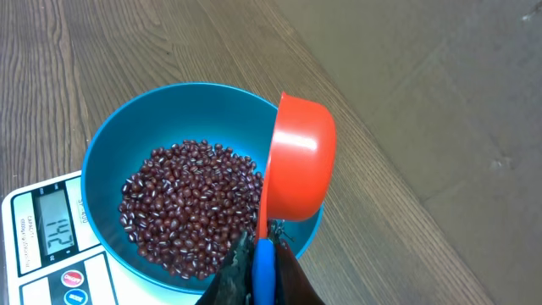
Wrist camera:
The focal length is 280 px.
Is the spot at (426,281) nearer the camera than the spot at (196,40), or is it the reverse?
the spot at (426,281)
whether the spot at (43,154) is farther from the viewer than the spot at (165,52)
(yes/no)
no
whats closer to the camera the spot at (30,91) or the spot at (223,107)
the spot at (223,107)
